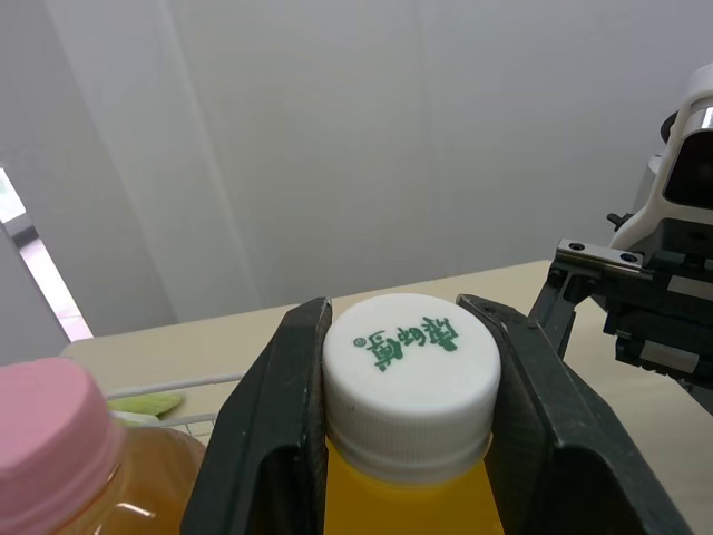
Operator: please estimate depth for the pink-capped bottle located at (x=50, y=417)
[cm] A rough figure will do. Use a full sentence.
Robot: Measured from the camera, the pink-capped bottle located at (x=50, y=417) is 8 centimetres away.
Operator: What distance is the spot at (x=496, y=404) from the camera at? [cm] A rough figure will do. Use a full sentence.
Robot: Looking through the camera, the spot at (x=496, y=404) is about 7 centimetres away.
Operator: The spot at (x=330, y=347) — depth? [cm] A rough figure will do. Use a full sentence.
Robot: The camera sees the spot at (x=330, y=347) at a depth of 8 centimetres.
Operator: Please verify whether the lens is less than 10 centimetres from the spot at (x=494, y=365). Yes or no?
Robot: Yes.
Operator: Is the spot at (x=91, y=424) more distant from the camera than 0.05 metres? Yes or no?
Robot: Yes.
